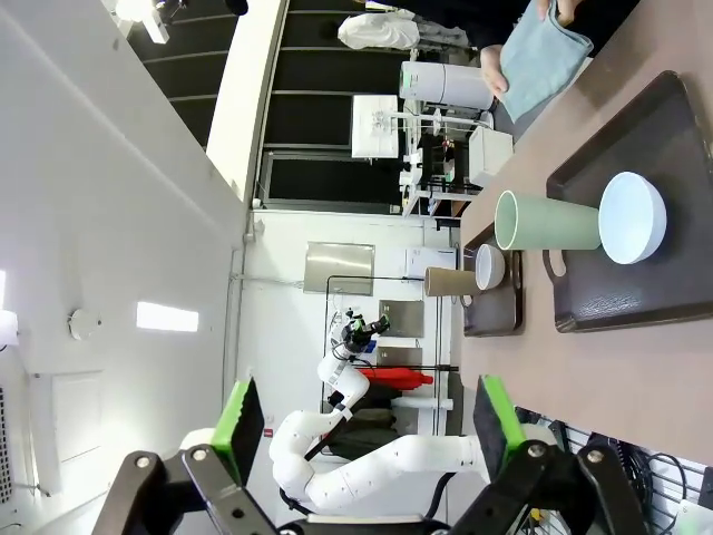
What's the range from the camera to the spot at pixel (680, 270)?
36.8 centimetres.

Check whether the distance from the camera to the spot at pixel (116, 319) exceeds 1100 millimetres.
Yes.

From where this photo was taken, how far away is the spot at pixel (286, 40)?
495.5 centimetres.

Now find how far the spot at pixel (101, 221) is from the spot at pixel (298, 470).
158.0 centimetres.

